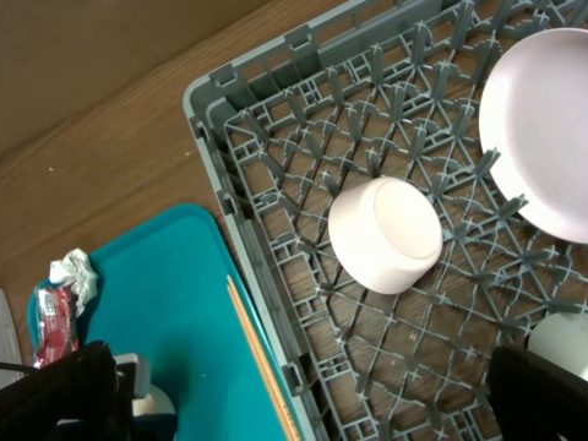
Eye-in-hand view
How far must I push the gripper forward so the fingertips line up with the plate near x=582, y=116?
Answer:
26.4 cm
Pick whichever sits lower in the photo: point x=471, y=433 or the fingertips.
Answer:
Point x=471, y=433
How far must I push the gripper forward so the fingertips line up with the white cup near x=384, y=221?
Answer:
25.8 cm
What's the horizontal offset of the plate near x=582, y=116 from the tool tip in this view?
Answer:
23.1 cm to the right
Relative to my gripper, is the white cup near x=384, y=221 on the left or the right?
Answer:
Right
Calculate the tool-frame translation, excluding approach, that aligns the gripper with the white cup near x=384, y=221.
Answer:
7.2 cm to the right, 8.1 cm down
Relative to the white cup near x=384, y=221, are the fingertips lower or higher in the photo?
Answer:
Lower
